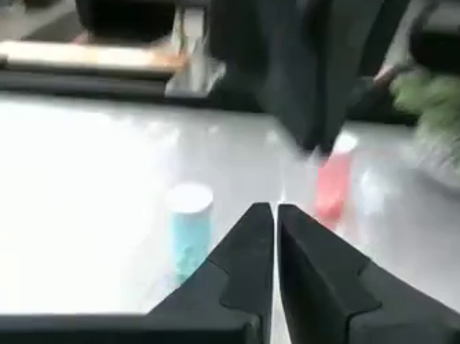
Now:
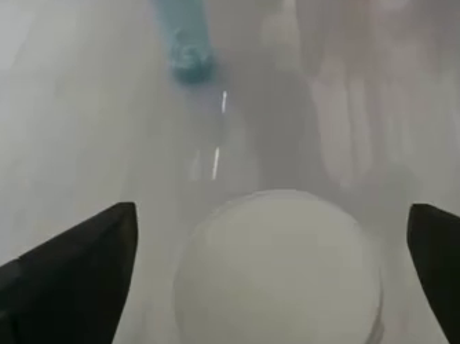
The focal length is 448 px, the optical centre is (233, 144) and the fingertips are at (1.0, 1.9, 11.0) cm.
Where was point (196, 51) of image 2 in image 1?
[197, 261]
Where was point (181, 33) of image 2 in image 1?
[188, 248]
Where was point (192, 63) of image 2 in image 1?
[193, 272]
